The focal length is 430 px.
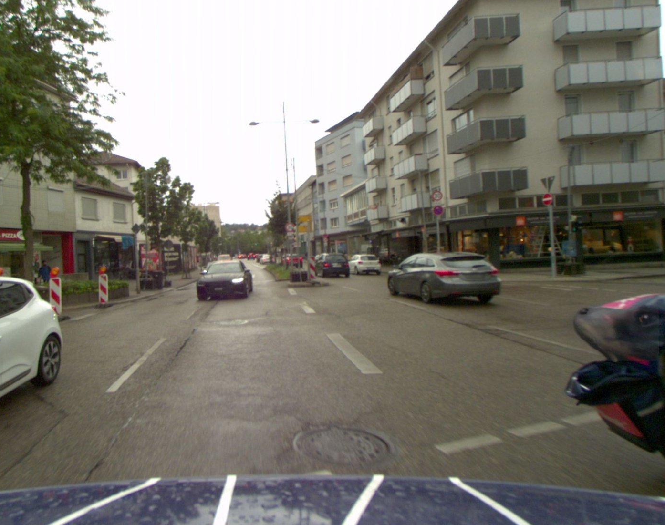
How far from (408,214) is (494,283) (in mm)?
27226

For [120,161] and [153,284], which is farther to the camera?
[120,161]

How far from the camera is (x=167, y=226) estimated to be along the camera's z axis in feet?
81.4

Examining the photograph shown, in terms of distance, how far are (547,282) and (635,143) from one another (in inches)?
1200

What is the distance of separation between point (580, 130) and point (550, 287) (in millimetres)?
27016

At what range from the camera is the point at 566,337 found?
12.7ft

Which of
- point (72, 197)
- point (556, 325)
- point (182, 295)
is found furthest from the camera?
point (72, 197)

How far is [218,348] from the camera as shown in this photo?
7.45 metres

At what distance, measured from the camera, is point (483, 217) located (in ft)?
87.2

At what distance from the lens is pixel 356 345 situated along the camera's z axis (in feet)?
27.0

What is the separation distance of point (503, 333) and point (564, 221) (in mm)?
25646

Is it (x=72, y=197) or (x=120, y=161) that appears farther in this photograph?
(x=120, y=161)

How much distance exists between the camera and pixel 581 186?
27.3 m

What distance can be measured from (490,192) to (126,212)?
26.0m

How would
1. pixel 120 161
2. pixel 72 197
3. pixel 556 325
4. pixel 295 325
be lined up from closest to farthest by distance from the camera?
pixel 556 325 < pixel 295 325 < pixel 72 197 < pixel 120 161

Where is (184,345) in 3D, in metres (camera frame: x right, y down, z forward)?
(-2.82, 1.58, 7.82)

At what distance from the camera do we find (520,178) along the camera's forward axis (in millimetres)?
26552

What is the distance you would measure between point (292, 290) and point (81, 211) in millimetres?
17560

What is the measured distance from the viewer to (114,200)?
31038 millimetres

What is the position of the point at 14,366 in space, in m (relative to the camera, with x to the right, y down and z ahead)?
(-3.35, 1.11, 3.97)

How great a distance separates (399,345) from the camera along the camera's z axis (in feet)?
27.4

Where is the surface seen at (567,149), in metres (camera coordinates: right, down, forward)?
(12.71, -6.45, 28.31)

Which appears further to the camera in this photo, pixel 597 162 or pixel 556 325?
pixel 597 162
